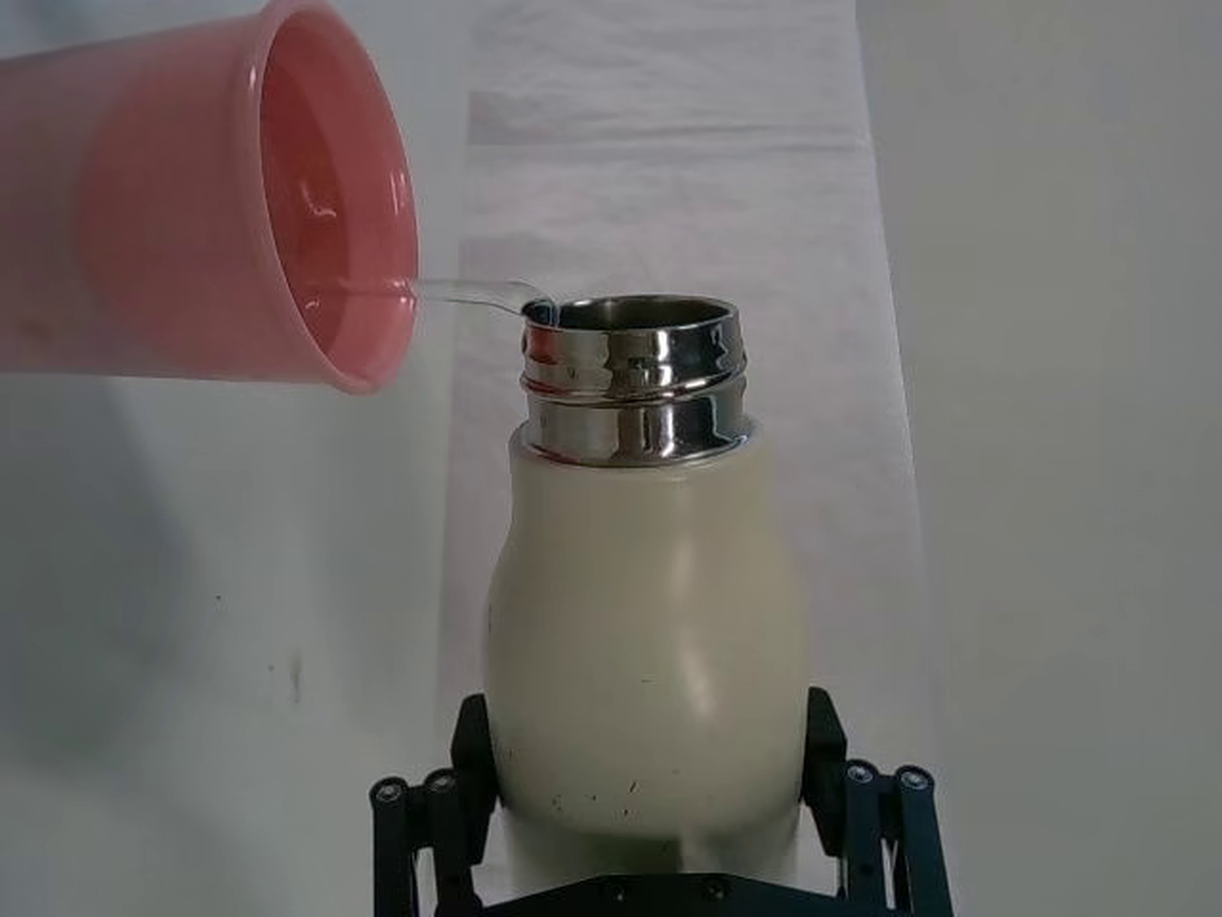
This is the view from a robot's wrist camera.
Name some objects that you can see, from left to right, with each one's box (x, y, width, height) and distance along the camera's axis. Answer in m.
pink plastic cup: [0, 0, 418, 392], 0.107 m
white cloth: [437, 0, 501, 766], 0.591 m

